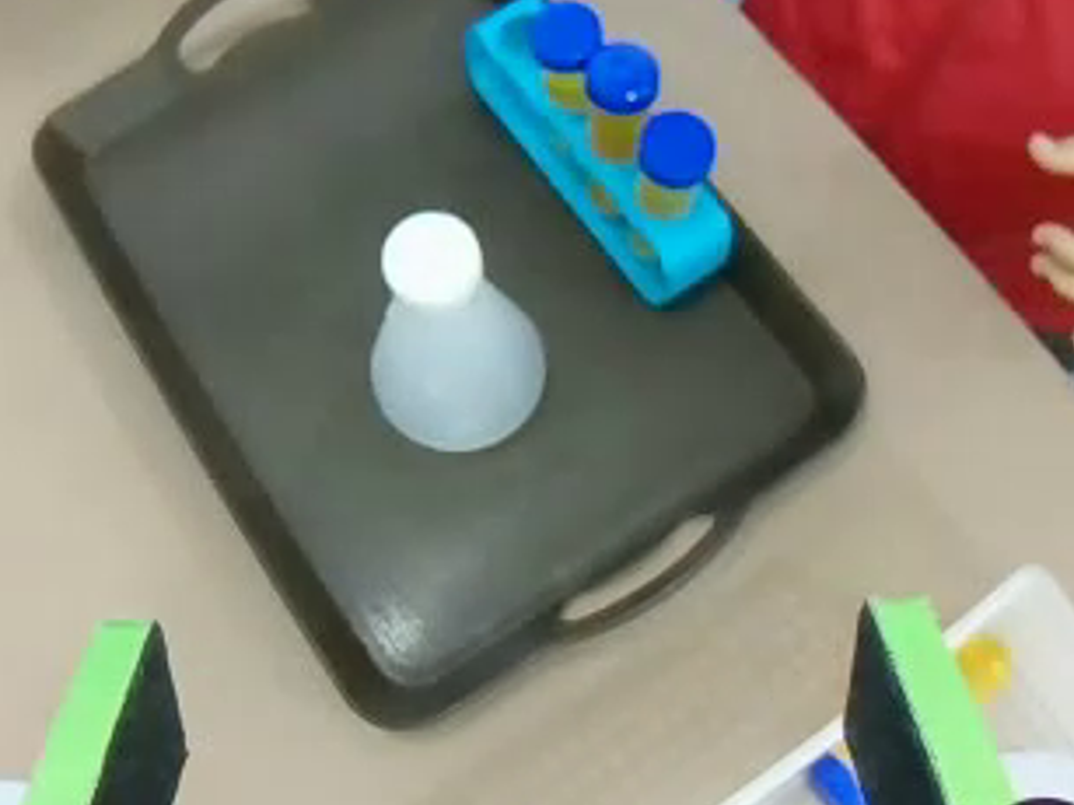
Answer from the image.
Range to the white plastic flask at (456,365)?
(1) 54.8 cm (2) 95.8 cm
(1) 54.8 cm

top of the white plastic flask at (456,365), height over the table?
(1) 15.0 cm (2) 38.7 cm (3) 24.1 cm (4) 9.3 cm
(1) 15.0 cm

